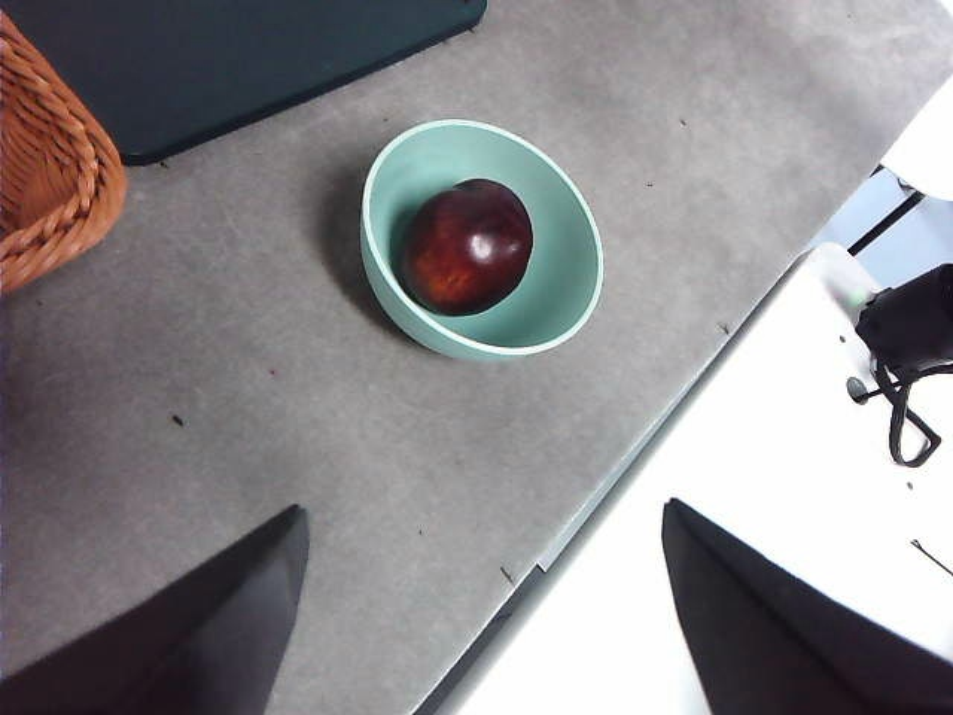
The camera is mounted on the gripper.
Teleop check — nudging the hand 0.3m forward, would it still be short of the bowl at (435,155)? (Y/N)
N
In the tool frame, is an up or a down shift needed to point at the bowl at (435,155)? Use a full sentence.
In the gripper's frame, the vertical direction toward the bowl at (435,155) is up.
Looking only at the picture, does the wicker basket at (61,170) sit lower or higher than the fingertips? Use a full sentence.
The wicker basket at (61,170) is higher in the picture.
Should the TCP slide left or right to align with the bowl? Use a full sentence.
With the gripper as reference, the bowl sits to the left.
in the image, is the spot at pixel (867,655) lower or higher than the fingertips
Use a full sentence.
In the image, the spot at pixel (867,655) appears lower than the fingertips.
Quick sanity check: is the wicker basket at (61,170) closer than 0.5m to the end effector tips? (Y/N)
Y
